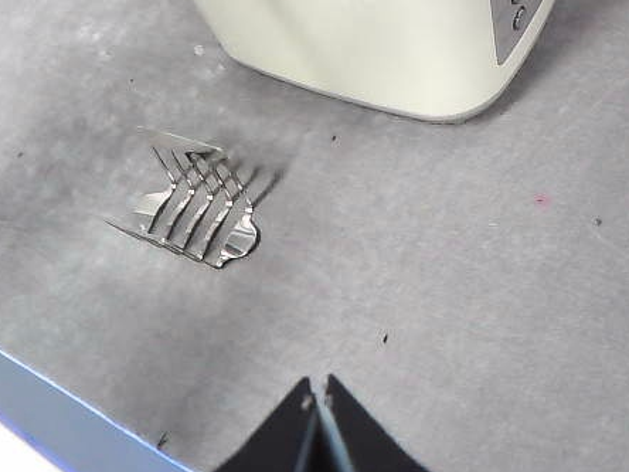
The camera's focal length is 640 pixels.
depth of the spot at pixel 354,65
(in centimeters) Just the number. 43.0
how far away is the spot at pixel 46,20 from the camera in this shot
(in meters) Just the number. 0.669
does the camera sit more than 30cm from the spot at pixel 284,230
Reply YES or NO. YES
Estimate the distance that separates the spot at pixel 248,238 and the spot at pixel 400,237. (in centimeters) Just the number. 11.3
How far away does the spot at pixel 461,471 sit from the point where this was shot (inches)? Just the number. 13.8
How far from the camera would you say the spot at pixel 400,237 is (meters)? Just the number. 0.429
